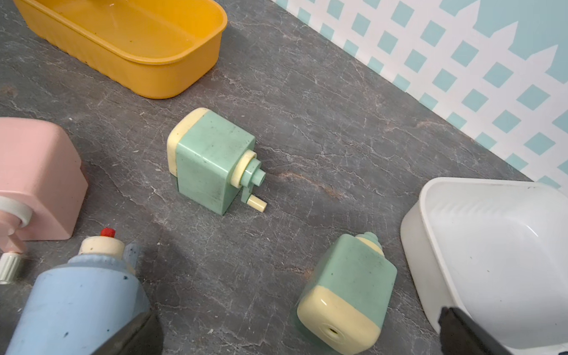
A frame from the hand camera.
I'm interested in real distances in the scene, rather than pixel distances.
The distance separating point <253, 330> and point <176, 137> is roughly 16.9 centimetres.
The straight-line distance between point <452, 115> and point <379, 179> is 26.1 centimetres.
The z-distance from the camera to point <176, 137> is 24.6 centimetres.
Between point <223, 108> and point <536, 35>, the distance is 46.3 centimetres.
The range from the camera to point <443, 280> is 25.3 centimetres.
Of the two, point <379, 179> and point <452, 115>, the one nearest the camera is point <379, 179>.
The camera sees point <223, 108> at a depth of 38.5 centimetres.
